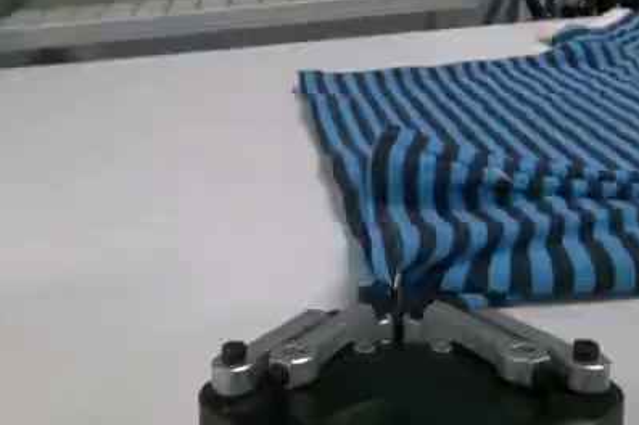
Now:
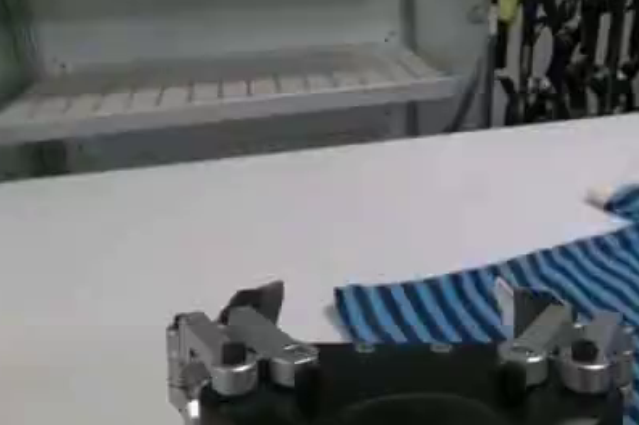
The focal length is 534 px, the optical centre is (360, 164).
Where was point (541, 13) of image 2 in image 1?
out of view
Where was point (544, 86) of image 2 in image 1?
[573, 0]
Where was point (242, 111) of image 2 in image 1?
[253, 20]
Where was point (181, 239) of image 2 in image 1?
[188, 117]
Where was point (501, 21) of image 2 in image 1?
out of view
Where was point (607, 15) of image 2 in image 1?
out of view
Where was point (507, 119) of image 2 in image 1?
hidden
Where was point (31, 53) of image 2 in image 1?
out of view
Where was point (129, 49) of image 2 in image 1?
out of view
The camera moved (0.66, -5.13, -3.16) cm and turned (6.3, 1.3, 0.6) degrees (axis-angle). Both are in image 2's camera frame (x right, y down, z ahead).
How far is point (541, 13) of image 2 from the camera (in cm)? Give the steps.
In image 1: out of view, so can't triangulate
Depth ~ 118.2 cm
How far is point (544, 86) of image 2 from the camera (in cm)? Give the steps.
In image 1: (573, 0)
Lens distortion: small
Without the rotation = (573, 0) rotated by (-6.3, -1.3, -0.6) degrees = (552, 61)
Disparity in y = 61 - 86 = -25 px
Pixels from centre = 61 - 164 = -103 px
Depth = (focal length * move down - pixels from centre * move ahead) / disparity = (534 * (-5.13) - (-103) * (-3.16)) / (-25) = (-2739.42 - 325.48) / (-25) = -3064.9 / (-25) = 122.6 cm
